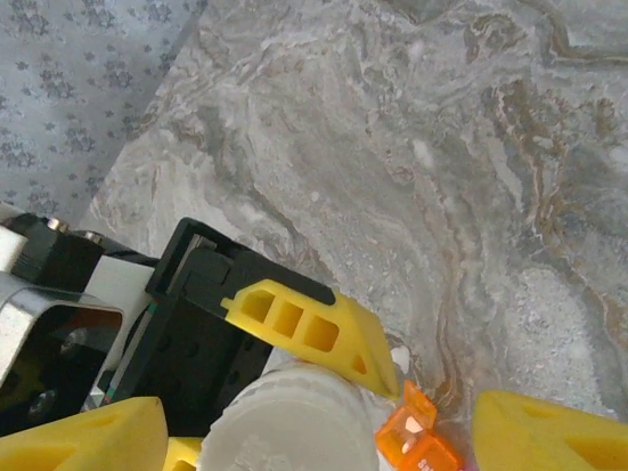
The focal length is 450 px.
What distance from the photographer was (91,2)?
2.000 ft

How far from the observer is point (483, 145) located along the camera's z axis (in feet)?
1.222

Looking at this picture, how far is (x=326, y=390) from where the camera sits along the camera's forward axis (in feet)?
0.349

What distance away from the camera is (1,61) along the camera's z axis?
1.882 ft

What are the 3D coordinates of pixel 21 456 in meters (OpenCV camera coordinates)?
(-0.047, 0.035, 0.069)

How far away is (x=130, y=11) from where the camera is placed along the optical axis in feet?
2.122

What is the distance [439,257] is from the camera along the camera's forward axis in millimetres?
366

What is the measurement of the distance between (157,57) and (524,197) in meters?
0.600

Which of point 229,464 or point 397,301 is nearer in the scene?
point 229,464

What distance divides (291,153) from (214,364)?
0.332 m

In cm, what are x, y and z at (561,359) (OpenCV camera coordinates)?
(17.0, 8.5, 30.1)

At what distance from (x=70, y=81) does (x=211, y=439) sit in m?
0.685

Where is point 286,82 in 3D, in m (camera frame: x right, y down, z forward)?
(-0.032, -0.176, 0.518)

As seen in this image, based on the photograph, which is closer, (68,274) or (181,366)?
(68,274)

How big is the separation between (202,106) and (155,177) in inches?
4.50

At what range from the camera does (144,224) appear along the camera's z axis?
1.932 ft

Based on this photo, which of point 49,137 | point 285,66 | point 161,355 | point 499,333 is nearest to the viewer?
point 161,355

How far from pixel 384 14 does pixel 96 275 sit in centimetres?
42.7

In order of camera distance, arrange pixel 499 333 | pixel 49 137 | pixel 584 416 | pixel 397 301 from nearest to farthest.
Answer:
pixel 584 416
pixel 499 333
pixel 397 301
pixel 49 137

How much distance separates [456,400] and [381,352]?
211mm

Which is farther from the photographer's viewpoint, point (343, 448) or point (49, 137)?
point (49, 137)

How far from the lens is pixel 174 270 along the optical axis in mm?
177

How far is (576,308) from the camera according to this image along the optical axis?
30.5cm
